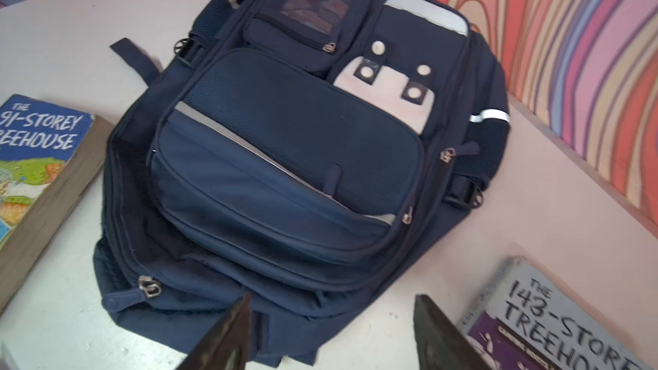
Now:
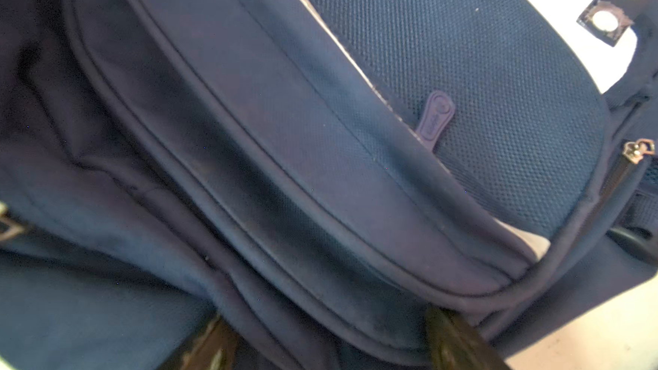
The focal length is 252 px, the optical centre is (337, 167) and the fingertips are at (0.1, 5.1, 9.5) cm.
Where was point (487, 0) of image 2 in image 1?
[347, 110]
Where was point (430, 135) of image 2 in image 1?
[330, 189]
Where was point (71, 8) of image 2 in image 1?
[153, 195]
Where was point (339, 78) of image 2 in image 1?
[281, 181]
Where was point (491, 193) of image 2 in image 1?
[365, 204]
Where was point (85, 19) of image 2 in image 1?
[160, 196]
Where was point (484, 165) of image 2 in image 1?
[360, 192]
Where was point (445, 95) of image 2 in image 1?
[335, 165]
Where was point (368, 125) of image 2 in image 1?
[299, 195]
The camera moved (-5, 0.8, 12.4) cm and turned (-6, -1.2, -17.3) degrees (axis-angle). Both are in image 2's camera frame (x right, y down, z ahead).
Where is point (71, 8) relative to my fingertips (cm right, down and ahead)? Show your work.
In image 1: (153, 195)
Lens distortion: small, but non-square pixels can throw off triangulation
Depth by eye ~ 8.4 cm
Right of the camera ~ -8.9 cm
Down from the camera ~ -4.9 cm
Offset = (right, down, depth) - fingertips = (-8.9, -4.9, 8.4) - (0.1, 5.1, 9.5) = (-9.0, -10.0, -1.1) cm
Between the fingers? no
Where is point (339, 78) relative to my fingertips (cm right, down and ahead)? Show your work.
In image 1: (281, 181)
Lens distortion: small, but non-square pixels can throw off triangulation
Depth by eye ~ 8.9 cm
Right of the camera ~ 0.1 cm
Down from the camera ~ -2.9 cm
Offset = (right, down, depth) - fingertips = (0.1, -2.9, 8.9) - (0.1, 5.1, 9.5) = (0.0, -8.0, -0.6) cm
Between the fingers? no
